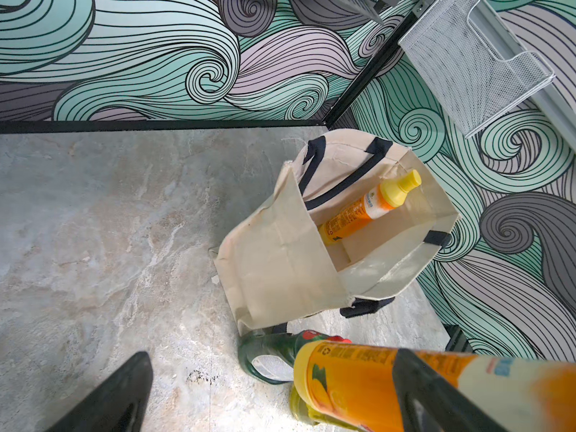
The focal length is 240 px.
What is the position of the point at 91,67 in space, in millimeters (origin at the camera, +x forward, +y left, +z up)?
(366, 312, 221)

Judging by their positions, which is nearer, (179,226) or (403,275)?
(403,275)

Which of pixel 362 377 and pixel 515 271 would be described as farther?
pixel 515 271

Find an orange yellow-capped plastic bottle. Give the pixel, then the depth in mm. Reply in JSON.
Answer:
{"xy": [365, 209], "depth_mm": 496}

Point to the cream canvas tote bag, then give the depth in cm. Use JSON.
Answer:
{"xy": [279, 261], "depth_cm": 28.2}

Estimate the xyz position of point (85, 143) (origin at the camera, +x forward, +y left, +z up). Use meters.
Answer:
(0.389, 0.344, 0.115)

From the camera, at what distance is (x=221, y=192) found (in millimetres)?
496

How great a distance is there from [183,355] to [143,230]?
192 mm

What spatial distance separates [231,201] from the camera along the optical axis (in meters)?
0.501

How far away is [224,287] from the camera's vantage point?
0.409 meters

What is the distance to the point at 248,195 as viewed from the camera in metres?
0.532

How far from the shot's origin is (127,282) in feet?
1.115

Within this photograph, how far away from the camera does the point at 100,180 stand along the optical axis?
37.9 cm

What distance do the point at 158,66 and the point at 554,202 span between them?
854 millimetres

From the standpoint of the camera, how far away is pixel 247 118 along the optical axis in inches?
26.45

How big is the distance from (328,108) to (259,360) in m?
0.768

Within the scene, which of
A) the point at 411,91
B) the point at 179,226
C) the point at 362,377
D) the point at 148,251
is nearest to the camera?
the point at 362,377

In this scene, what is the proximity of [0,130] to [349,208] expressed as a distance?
604mm

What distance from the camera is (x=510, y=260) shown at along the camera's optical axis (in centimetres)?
64.0
